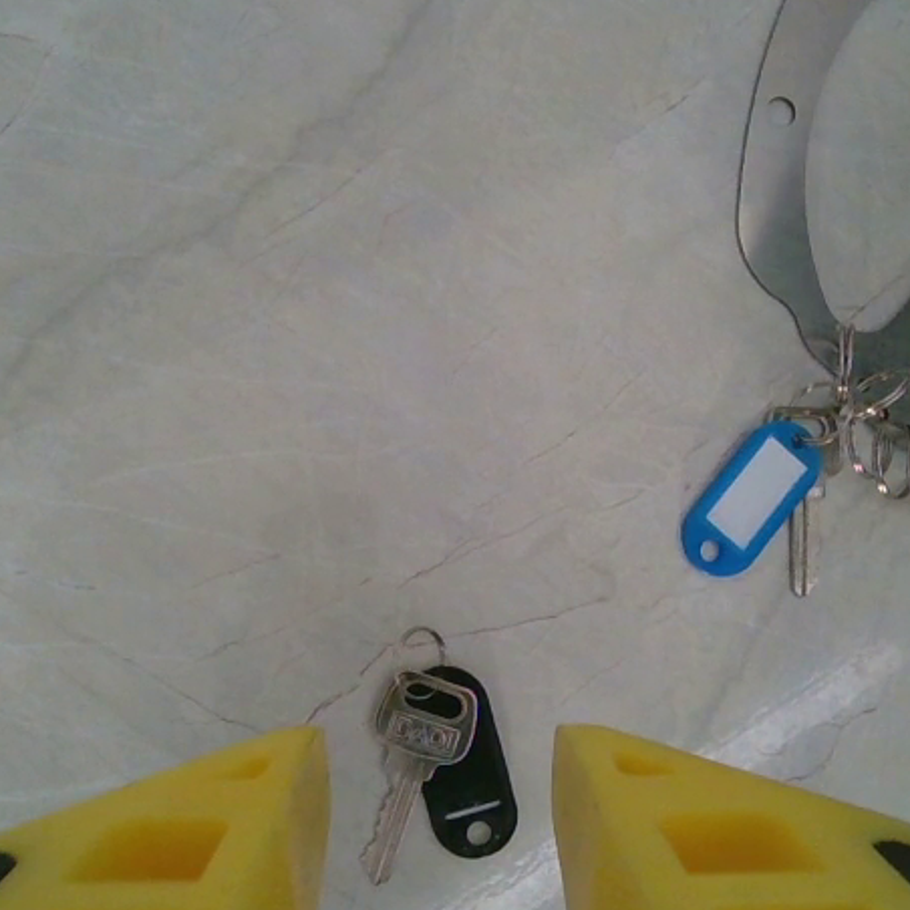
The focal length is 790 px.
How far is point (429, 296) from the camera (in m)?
0.211
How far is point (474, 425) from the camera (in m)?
0.210
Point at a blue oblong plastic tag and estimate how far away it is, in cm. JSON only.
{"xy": [770, 476], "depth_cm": 21.9}
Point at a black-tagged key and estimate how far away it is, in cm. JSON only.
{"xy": [470, 796], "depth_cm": 19.8}
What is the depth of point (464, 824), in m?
0.198
